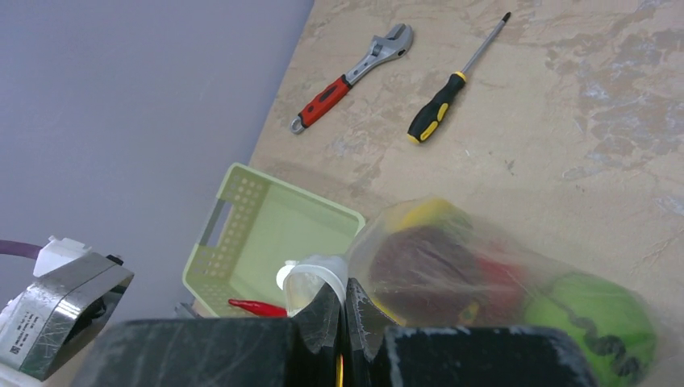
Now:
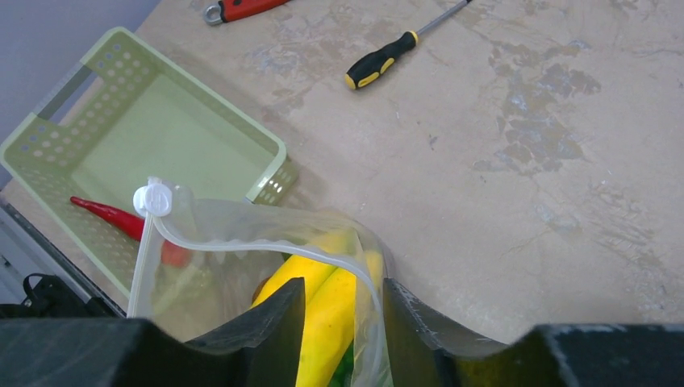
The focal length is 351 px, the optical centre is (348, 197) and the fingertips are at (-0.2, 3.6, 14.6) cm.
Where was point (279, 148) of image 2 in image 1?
[358, 220]
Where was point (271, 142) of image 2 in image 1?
[354, 216]
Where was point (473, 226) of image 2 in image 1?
[585, 243]
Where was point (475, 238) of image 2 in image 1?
[592, 256]
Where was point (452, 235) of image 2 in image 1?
[563, 258]
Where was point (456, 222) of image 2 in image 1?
[563, 244]
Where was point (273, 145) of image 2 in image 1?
[356, 218]
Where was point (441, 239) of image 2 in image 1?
[551, 266]
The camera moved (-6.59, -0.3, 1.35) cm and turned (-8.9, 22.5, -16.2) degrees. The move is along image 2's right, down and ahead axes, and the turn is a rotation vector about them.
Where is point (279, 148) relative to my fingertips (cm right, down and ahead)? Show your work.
In image 1: (358, 220)
Lens distortion: small
Without the rotation = (358, 220) rotated by (8.9, -22.5, 16.2) degrees = (216, 146)
Parallax in x = 216 − 279 = -63 px
Pixels from centre = 216 − 348 = -132 px
Depth = (focal length × move right − pixels from centre × move ahead) ÷ parallax = (351 × (-6.59) − (-132) × 1.35) ÷ (-63) = (-2313.09 − (-178.2)) ÷ (-63) = -2134.89 ÷ (-63) = 33.9 cm
Right of the camera = (x − centre x) × depth ÷ focal length = (279 − 348) × 33.9 ÷ 351 = -6.7 cm
Down from the camera = (y − centre y) × depth ÷ focal length = (148 − 197) × 33.9 ÷ 351 = -4.7 cm
From the fingertips = (right, down, depth) − fingertips = (-6.7, -4.7, 33.9) − (-0.2, 3.6, 14.6) = (-6.5, -8.3, 19.3) cm
Would the fingertips close on that exact spot? no
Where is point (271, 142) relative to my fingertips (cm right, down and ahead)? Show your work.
In image 1: (354, 216)
Lens distortion: small
Without the rotation = (354, 216) rotated by (8.9, -22.5, 16.2) degrees = (213, 141)
Parallax in x = 213 − 271 = -58 px
Pixels from centre = 213 − 348 = -135 px
Depth = (focal length × move right − pixels from centre × move ahead) ÷ parallax = (351 × (-6.59) − (-135) × 1.35) ÷ (-58) = (-2313.09 − (-182.25)) ÷ (-58) = -2130.84 ÷ (-58) = 36.7 cm
Right of the camera = (x − centre x) × depth ÷ focal length = (271 − 348) × 36.7 ÷ 351 = -8.1 cm
Down from the camera = (y − centre y) × depth ÷ focal length = (142 − 197) × 36.7 ÷ 351 = -5.8 cm
From the fingertips = (right, down, depth) − fingertips = (-8.1, -5.8, 36.7) − (-0.2, 3.6, 14.6) = (-7.9, -9.4, 22.1) cm
Would the fingertips close on that exact spot? no
